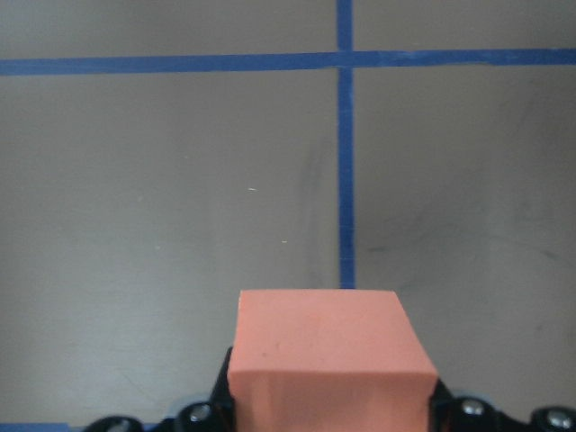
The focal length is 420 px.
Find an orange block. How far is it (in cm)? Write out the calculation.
Location: (327, 360)
Endpoints: (230, 360), (429, 360)
Size in pixels = 429 - 230 = 199 px
Real size: about 5.9 cm
Depth = focal length * real size / size in pixels = 420 * 5.9 / 199 = 12.5 cm
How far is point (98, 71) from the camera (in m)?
0.260
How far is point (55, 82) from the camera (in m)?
0.261
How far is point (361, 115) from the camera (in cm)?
26.0
